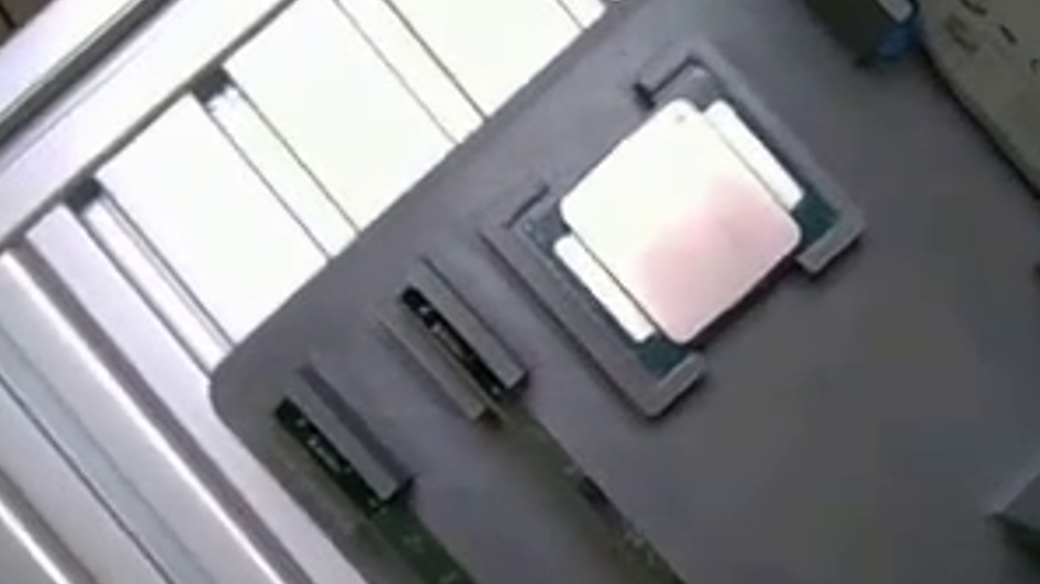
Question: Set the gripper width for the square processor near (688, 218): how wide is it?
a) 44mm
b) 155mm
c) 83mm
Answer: a

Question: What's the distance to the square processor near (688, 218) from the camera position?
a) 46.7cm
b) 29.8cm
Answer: b

